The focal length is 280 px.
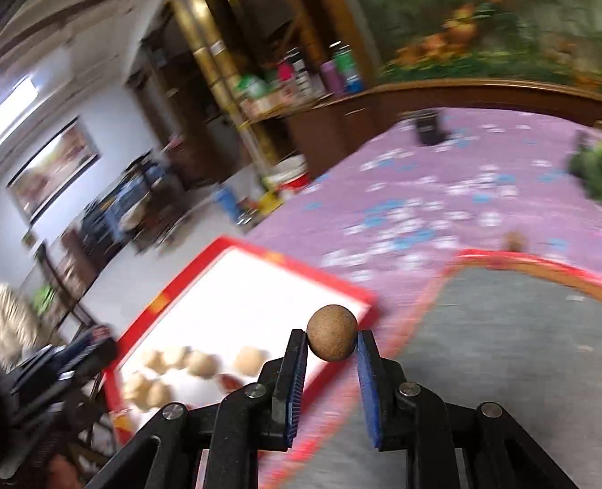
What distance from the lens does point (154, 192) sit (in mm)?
2764

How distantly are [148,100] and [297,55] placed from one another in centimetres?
382.6

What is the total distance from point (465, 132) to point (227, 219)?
95.16 inches

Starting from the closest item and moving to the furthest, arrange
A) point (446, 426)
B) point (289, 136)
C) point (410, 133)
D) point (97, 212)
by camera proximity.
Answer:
1. point (446, 426)
2. point (410, 133)
3. point (289, 136)
4. point (97, 212)

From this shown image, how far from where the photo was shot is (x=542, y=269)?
168mm

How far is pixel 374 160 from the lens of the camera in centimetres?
47.9

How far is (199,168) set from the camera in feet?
12.528

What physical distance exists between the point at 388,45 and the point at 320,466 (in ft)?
5.276

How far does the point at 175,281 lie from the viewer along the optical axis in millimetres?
353

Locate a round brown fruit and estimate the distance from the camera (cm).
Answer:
[332,333], 11.0 cm

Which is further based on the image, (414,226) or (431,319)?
(414,226)

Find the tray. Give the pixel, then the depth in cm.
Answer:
(251, 299), 29.7 cm

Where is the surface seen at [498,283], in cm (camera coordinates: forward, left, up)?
(18.6, -16.5, -3.0)

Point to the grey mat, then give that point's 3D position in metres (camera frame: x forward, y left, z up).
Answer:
(524, 362), at (0.131, -0.154, -0.080)

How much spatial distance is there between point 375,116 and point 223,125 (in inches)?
161.53

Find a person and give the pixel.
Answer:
[4,317]

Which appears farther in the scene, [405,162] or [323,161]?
[323,161]

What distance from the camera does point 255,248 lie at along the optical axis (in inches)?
13.06

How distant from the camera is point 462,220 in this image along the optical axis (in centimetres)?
27.3

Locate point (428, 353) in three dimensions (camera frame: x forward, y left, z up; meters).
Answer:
(0.175, -0.093, -0.079)

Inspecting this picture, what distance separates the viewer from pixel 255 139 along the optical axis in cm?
210.6
